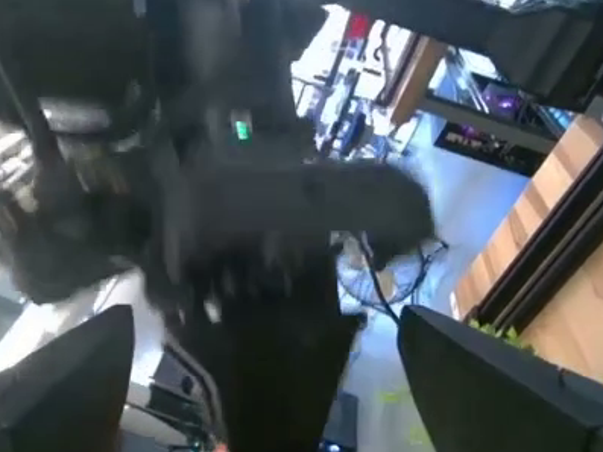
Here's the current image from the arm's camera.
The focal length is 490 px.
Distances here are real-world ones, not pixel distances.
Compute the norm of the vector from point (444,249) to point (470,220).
around 0.31m
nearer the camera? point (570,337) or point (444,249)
point (570,337)
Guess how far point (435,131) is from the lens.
around 2.54m
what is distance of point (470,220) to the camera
around 3.04m
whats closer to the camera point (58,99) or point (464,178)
point (58,99)
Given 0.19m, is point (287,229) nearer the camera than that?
yes
